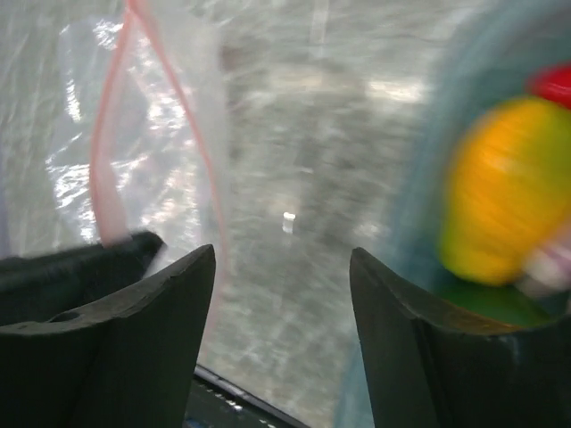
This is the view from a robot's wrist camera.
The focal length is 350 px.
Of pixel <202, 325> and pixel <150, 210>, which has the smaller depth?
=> pixel <202, 325>
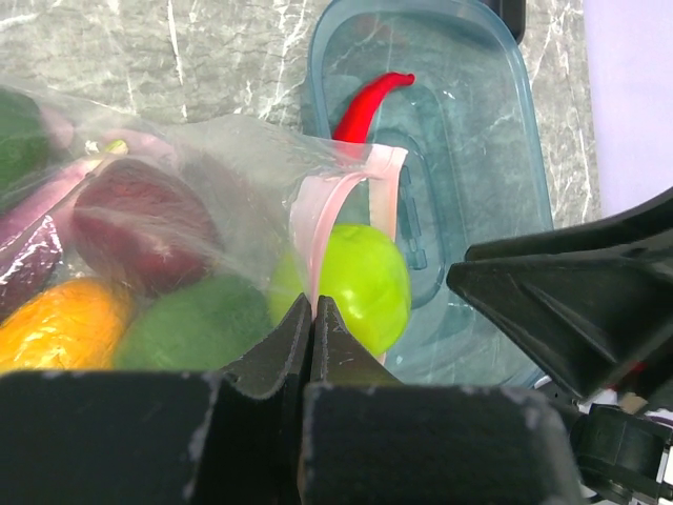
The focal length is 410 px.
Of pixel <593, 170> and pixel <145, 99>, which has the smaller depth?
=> pixel <145, 99>
